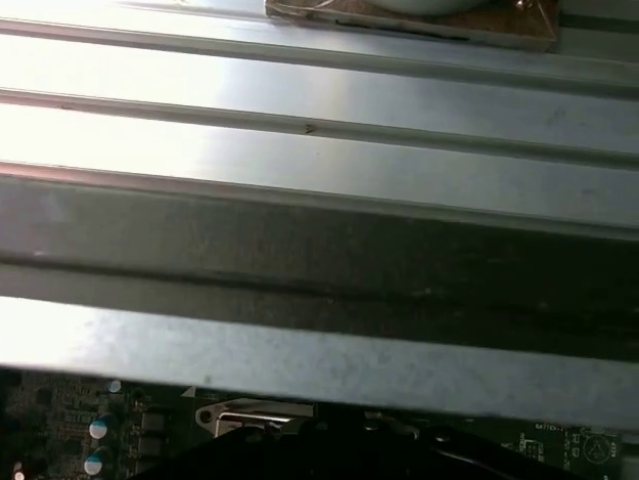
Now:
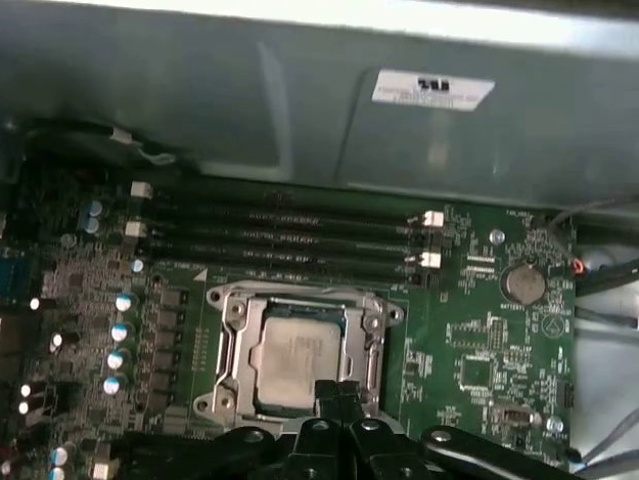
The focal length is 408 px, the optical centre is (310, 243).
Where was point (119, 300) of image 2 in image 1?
[93, 426]
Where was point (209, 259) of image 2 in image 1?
hidden
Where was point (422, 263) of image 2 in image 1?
hidden
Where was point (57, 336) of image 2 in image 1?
[19, 471]
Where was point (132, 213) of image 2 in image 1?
hidden
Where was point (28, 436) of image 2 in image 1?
out of view
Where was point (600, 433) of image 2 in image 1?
out of view
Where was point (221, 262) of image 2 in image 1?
hidden
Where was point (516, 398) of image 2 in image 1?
out of view
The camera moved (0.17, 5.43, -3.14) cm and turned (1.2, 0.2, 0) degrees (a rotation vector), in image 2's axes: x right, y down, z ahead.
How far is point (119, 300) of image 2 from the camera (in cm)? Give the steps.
Match in image 1: (93, 426)
Lens distortion: small
With the camera's turn undone = (93, 426) rotated by (-1.2, -0.2, 0) degrees = (89, 437)
Parallax in y = 437 − 300 = 137 px
Pixels from centre = 437 − 243 = 194 px
Depth = (focal length × move down − pixels from centre × move ahead) / parallax = (408 × 5.43 − 194 × (-3.14)) / 137 = (2215.44 − (-609.16)) / 137 = 2824.6 / 137 = 20.6 cm
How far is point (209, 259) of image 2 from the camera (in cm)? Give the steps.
Match in image 1: hidden, so can't triangulate
Estimated depth ≈ 21.4 cm
